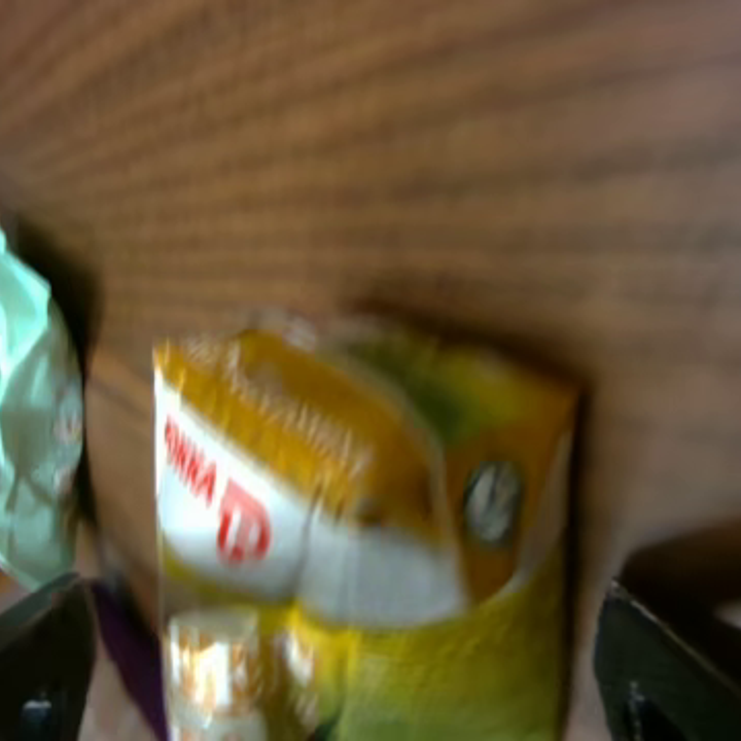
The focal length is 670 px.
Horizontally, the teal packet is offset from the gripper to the left.
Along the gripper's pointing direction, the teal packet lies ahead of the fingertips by 10.8 centimetres.
